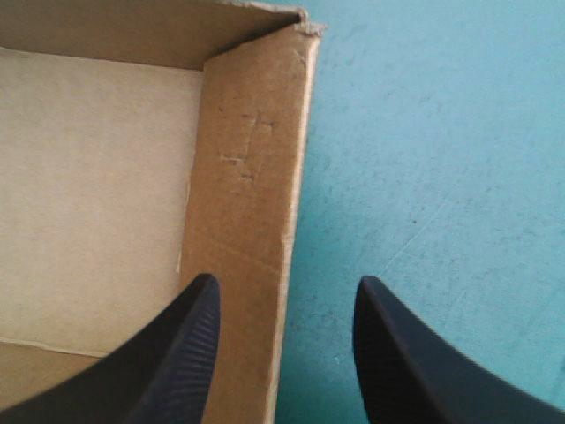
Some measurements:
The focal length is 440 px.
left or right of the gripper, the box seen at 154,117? left
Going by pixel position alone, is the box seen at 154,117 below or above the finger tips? above
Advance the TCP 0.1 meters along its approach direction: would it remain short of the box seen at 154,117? yep
